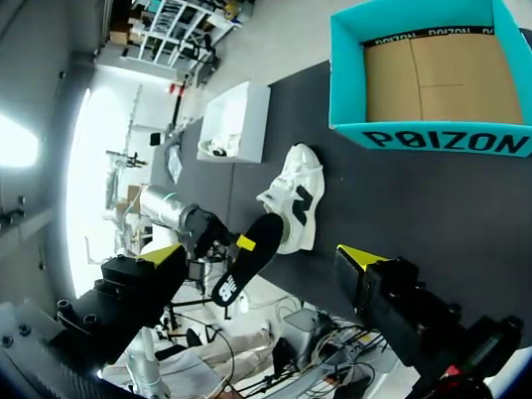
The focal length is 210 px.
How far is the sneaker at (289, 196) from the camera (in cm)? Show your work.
Physical span ≈ 28.3 cm
Edge pixels: (278, 253), (300, 144)
Apparent span = √((300 - 278)² + (253 - 144)²) = 111 px
Depth = focal length · physical span / apparent span = 210 · 28.3 / 111 = 53.5 cm
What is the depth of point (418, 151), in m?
0.34
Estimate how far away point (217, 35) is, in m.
3.40
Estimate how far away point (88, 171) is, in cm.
349.4
